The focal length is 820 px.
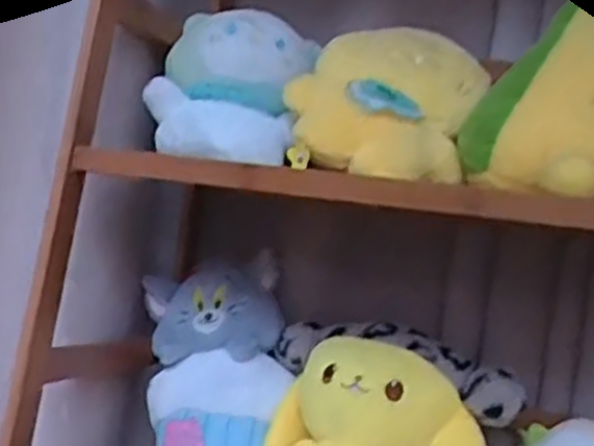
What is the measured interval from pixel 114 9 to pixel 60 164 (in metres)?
0.15

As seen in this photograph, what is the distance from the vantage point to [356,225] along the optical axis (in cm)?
89.5

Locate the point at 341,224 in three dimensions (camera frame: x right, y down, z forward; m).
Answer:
(0.049, 0.002, 0.901)

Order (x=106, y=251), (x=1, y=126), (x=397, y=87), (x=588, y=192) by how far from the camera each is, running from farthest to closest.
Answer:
(x=1, y=126) → (x=106, y=251) → (x=397, y=87) → (x=588, y=192)

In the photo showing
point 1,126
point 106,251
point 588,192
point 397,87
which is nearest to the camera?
point 588,192

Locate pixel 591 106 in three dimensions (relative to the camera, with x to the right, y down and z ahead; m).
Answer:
(0.239, -0.094, 0.666)

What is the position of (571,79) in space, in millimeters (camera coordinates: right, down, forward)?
(228, -119, 682)

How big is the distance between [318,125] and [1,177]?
1.353 ft

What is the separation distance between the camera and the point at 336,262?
914 mm

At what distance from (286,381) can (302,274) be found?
138mm

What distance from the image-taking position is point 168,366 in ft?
2.79

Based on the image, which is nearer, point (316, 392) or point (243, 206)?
point (316, 392)

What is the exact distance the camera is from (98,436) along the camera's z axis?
87.9cm

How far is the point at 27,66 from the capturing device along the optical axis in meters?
0.94

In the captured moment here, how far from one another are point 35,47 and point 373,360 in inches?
20.36

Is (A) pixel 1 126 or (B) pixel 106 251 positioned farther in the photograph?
(A) pixel 1 126

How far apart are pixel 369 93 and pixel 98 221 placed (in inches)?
12.07

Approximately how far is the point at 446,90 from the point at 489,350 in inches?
10.50

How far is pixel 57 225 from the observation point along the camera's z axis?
72.7 cm

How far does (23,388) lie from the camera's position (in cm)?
72.0

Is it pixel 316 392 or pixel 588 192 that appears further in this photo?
pixel 316 392

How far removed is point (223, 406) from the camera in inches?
32.95

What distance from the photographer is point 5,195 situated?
37.86 inches
